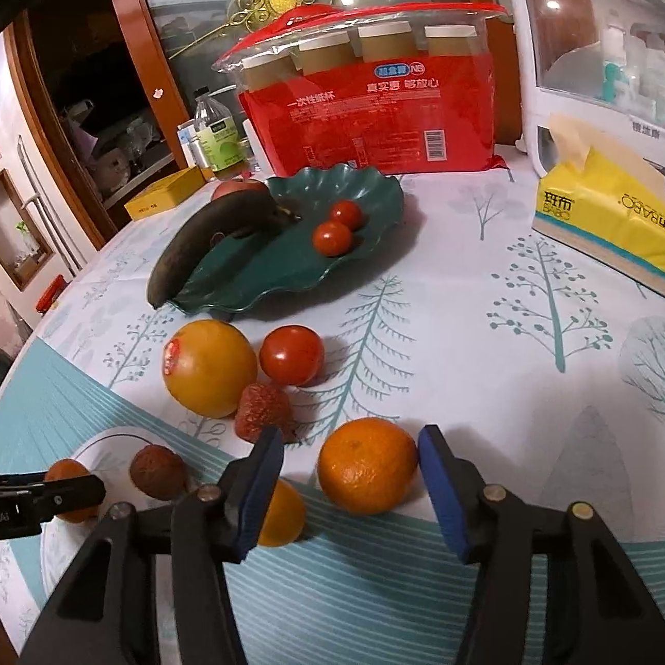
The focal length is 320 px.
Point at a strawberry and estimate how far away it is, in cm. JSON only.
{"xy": [262, 411], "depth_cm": 14.0}
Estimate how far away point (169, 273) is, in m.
0.212
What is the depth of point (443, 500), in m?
0.085
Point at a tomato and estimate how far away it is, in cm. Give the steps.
Position in the image: (292, 355)
Opposite edges: (258, 355), (324, 355)
Span in pixels = 324 − 258 = 66 px
Physical span ≈ 3.6 cm
Depth = focal length × physical span / span in pixels = 320 × 3.6 / 66 = 17.5 cm
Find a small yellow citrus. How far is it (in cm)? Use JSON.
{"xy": [281, 515], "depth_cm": 10.9}
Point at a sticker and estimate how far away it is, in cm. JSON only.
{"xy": [172, 356], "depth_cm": 14.2}
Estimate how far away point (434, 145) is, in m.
0.292
